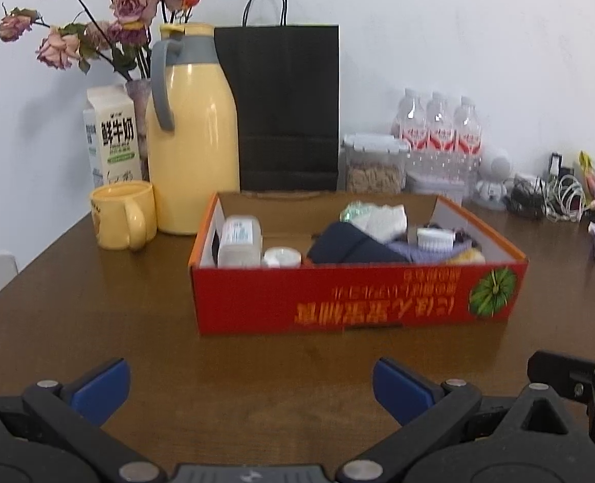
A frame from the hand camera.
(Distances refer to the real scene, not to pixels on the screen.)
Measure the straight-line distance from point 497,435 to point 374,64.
That's roughly 30 inches.
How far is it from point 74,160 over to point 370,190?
25 inches or so.
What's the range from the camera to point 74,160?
It's roughly 30 inches from the lens.
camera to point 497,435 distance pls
Estimated at 3 inches.
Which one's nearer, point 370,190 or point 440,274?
Point 440,274 is in front.
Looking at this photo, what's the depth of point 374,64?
28 inches from the camera.
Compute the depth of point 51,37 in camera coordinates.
17 inches, roughly.
